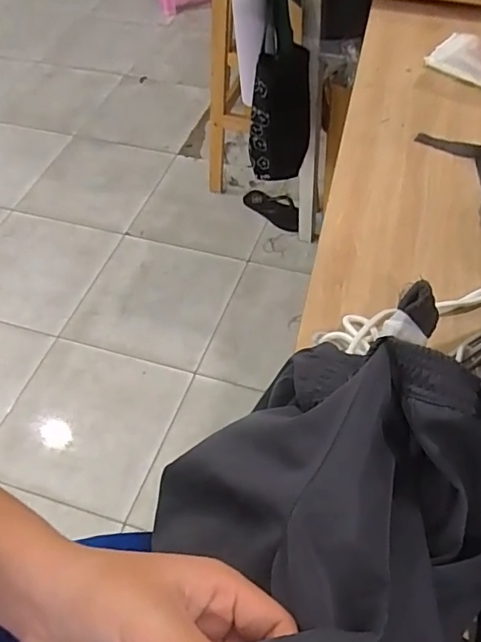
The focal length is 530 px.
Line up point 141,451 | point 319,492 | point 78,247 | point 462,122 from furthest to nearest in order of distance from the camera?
1. point 78,247
2. point 141,451
3. point 462,122
4. point 319,492

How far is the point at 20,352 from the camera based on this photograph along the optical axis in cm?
147.2

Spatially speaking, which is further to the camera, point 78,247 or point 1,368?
point 78,247

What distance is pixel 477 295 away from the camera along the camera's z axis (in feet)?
1.582

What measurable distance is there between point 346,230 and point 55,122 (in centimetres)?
186.7

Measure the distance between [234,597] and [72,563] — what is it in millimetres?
77

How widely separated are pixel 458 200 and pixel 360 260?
0.137m

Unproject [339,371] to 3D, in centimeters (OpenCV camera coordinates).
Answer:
(7.5, 3.9, 39.0)

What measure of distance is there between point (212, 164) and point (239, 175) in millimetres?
98

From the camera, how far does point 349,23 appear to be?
114.8 cm

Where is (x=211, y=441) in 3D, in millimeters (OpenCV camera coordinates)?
(-20, 91, 392)

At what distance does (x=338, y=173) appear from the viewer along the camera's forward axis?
61.2 centimetres

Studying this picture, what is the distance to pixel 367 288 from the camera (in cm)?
50.6

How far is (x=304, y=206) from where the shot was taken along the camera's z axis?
154.4 cm

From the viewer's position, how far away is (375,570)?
0.948 feet

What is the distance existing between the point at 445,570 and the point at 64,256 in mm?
1582

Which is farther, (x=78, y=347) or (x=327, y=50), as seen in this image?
(x=78, y=347)

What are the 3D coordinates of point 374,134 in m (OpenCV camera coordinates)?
(0.159, -0.215, 0.641)

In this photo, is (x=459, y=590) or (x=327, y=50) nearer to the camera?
(x=459, y=590)

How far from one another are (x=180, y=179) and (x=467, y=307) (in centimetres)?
154.9

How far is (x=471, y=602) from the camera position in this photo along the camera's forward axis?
310mm

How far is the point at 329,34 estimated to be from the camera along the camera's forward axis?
3.894 feet

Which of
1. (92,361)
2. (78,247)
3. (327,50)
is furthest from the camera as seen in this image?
(78,247)
